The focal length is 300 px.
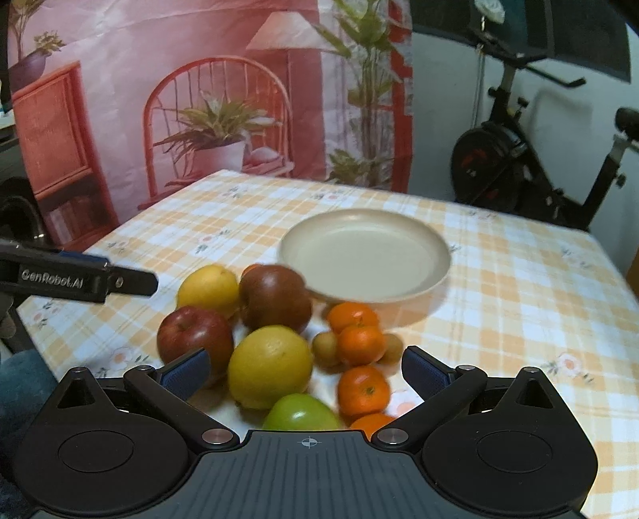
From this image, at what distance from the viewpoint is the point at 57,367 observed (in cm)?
23.4

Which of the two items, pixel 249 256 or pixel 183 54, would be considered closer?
pixel 249 256

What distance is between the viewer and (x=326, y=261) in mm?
351

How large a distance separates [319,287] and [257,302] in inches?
3.86

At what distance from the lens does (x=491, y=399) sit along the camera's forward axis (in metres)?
0.072

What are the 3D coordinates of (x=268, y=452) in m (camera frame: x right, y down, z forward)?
(-0.008, 0.036, 0.054)

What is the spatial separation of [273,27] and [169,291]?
74.0 centimetres

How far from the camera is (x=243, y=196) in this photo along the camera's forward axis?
1.803ft

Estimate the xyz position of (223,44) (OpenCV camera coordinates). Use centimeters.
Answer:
(-21.0, -59.7, 56.1)

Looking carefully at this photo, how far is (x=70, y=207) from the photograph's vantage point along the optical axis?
57.5cm

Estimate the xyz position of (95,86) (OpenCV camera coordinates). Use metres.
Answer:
(-0.501, -0.461, 0.460)

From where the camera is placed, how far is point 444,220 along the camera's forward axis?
0.434 meters

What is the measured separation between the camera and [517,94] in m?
0.981

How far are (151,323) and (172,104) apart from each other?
23.50 inches

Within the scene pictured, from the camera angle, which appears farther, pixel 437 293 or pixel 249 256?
pixel 249 256

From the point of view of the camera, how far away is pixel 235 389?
19.1 centimetres

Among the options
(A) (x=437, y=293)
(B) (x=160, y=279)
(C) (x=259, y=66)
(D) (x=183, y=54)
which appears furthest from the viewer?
(C) (x=259, y=66)

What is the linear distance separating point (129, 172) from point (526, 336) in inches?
33.43

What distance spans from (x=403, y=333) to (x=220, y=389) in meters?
0.166

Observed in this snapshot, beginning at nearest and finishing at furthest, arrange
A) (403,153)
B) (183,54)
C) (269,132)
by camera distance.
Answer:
(183,54)
(269,132)
(403,153)

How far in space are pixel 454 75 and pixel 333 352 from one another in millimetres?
1666

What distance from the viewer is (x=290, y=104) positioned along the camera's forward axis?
74.7 centimetres

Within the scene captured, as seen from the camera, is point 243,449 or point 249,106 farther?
point 249,106
